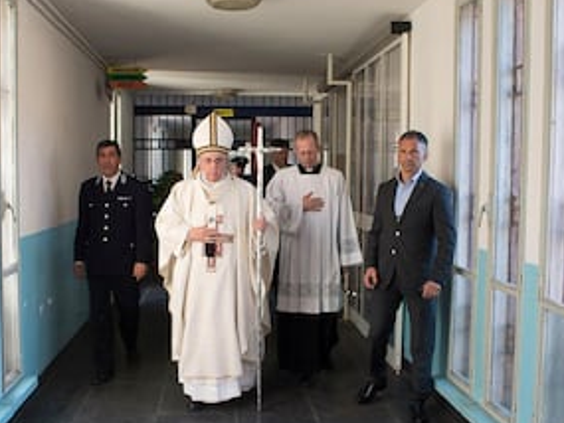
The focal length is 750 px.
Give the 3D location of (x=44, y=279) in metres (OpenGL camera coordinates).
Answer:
(-1.60, -0.46, -4.96)

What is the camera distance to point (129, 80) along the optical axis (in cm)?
804

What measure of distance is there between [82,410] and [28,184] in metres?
1.43

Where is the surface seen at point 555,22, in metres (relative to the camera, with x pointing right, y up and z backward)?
(1.13, 0.78, -3.21)

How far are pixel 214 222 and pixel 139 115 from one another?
7.00 m

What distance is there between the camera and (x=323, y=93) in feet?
27.3

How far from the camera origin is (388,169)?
5.68 m

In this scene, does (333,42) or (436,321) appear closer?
(436,321)

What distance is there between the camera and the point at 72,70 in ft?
20.0

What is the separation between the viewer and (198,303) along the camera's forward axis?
436 centimetres

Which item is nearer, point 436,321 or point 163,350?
point 436,321

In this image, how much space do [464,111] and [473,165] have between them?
31 cm

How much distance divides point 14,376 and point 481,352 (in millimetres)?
2651

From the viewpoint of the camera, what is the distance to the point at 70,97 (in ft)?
19.8

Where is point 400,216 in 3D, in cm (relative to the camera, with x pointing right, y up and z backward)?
(64, -3, -414)

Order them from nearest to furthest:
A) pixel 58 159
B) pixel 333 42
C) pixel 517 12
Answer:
pixel 517 12 → pixel 58 159 → pixel 333 42

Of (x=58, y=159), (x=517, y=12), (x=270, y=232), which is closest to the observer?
(x=517, y=12)

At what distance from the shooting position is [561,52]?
3.21 meters

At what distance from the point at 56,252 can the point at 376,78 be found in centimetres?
288

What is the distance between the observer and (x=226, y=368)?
432 cm

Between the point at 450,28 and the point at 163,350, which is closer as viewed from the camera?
the point at 450,28

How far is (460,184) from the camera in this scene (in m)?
4.44

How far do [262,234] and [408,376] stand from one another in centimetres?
143
